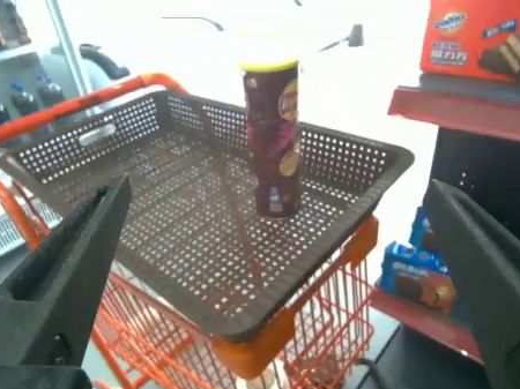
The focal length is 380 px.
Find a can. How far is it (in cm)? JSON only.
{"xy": [268, 80], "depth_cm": 41.3}
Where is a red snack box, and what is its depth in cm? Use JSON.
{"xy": [495, 39], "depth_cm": 49.9}
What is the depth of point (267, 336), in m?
0.371
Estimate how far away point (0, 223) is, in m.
1.689
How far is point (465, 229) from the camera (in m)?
0.105
